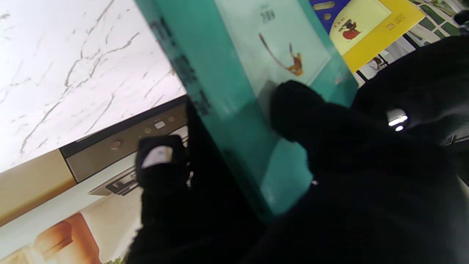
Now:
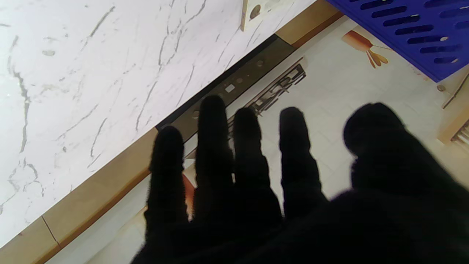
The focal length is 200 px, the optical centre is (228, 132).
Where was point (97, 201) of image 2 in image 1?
out of view
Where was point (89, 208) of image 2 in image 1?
out of view
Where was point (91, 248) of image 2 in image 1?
out of view
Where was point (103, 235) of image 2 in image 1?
out of view
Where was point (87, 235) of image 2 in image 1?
out of view
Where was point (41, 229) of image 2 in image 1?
out of view
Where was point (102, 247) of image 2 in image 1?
out of view
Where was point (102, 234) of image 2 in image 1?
out of view
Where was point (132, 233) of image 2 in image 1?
out of view
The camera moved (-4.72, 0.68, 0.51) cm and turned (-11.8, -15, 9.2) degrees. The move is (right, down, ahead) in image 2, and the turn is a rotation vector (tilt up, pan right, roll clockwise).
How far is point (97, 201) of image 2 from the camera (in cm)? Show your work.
In image 1: out of view, so can't triangulate
Depth ~ 51.4 cm
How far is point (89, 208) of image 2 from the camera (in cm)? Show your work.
In image 1: out of view, so can't triangulate
Depth ~ 50.7 cm
